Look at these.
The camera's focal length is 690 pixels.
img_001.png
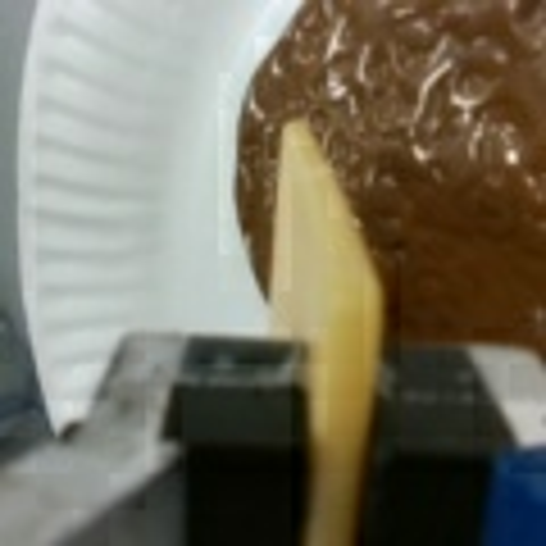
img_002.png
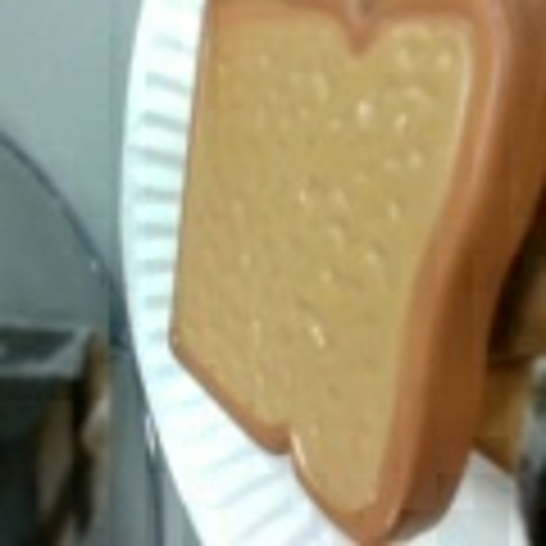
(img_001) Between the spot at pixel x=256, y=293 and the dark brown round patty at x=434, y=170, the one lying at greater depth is the spot at pixel x=256, y=293.
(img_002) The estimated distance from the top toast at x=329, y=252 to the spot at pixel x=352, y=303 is 0.01 m.
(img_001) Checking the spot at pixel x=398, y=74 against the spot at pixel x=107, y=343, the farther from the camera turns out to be the spot at pixel x=107, y=343.
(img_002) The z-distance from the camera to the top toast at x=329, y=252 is 0.11 m.
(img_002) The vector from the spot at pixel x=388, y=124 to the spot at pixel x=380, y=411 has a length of 0.04 m.
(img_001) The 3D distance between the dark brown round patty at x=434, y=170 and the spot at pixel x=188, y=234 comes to 0.07 m.
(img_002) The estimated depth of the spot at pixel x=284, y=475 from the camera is 0.16 m.
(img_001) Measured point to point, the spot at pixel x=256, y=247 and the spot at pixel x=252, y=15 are 0.05 m apart.
